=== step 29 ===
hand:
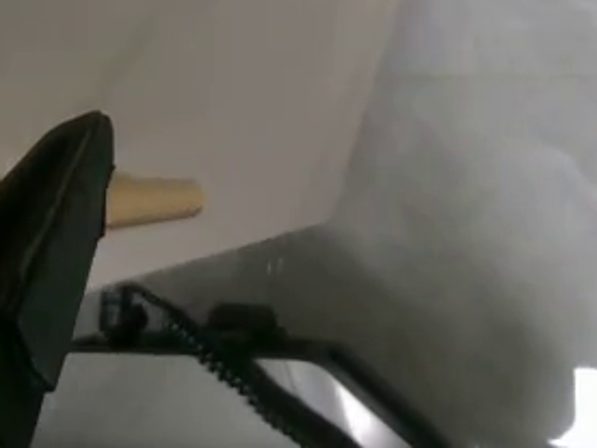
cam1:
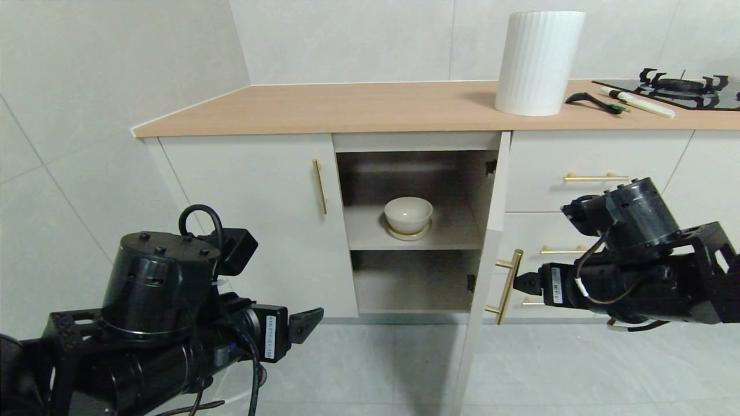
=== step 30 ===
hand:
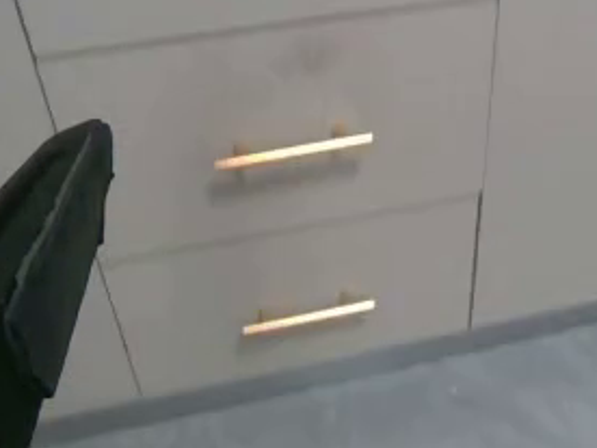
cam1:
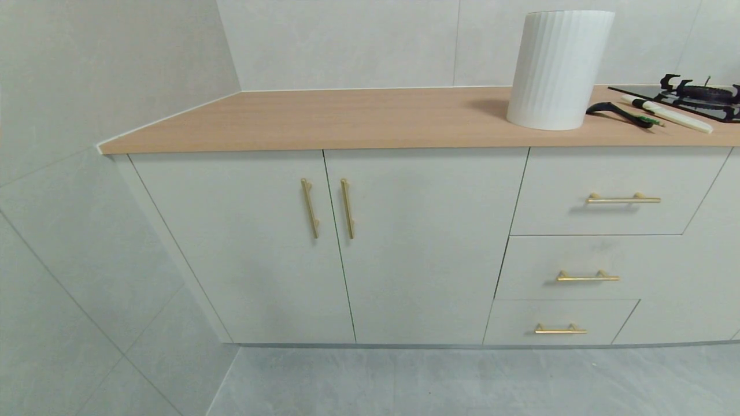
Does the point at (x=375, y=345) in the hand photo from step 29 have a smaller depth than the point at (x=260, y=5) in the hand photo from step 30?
No
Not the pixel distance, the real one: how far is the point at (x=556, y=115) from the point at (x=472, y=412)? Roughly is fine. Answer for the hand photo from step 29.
32 cm
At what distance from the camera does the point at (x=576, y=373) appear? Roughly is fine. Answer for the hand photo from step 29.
72 cm
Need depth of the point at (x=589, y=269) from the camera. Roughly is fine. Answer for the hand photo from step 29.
71 cm
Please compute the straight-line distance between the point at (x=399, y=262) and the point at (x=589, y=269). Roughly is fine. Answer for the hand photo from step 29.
19 cm
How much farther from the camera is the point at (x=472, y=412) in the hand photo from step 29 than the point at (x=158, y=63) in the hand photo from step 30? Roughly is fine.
14 cm
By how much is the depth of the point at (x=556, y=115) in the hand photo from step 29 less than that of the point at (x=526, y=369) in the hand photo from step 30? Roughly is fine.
23 cm
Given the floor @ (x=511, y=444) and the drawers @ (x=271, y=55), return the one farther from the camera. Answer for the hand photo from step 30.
The floor
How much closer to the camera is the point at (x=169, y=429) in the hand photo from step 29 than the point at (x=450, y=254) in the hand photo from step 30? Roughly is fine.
31 cm
